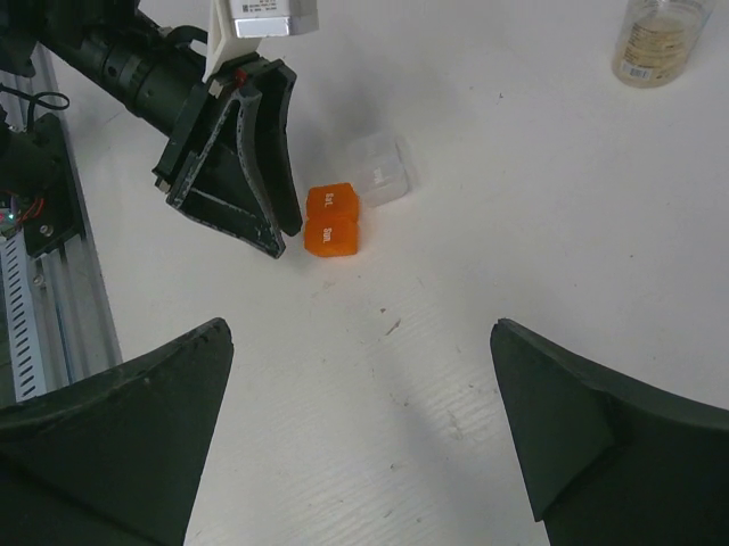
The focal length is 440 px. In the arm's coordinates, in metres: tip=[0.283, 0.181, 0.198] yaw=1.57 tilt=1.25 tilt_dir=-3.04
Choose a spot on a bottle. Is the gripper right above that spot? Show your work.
Bottle: at (662, 29)
Spot straight below the gripper: (440, 387)
Error right in the picture ≈ 0.168 m
Error up in the picture ≈ 0.223 m
Picture right, in the arm's axes = (cos(yaw), sin(yaw)) = (cos(1.57), sin(1.57)) = (0.001, 1.000)
Picture up, in the arm's axes = (-sin(yaw), cos(yaw)) = (-1.000, 0.001)
Move = error right × picture right + error up × picture up = 0.168 × (0.001, 1.000) + 0.223 × (-1.000, 0.001) = (-0.223, 0.168) m
New position = tip + move = (0.283, 0.181) + (-0.223, 0.168) = (0.060, 0.349) m
Length of the move = √((-0.223)² + 0.168²) = 0.279 m
Lined up (within 0.02 m)? 0.279 ≥ 0.02, so no
